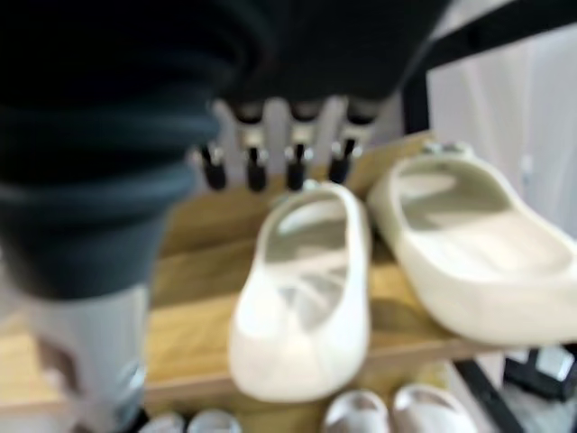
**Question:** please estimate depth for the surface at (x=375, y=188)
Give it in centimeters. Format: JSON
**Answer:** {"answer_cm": 26.6}

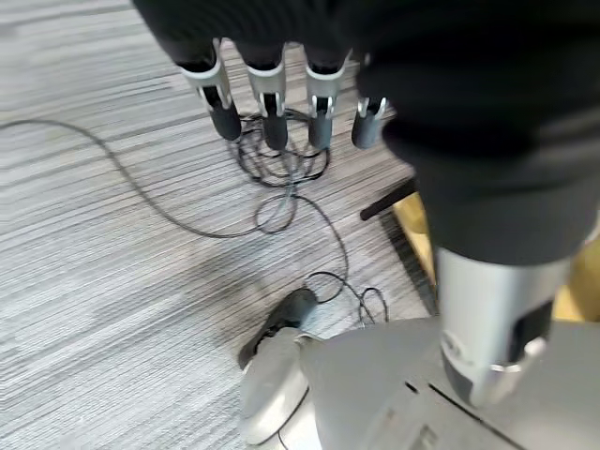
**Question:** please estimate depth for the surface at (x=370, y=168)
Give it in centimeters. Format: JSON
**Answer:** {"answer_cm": 63.6}

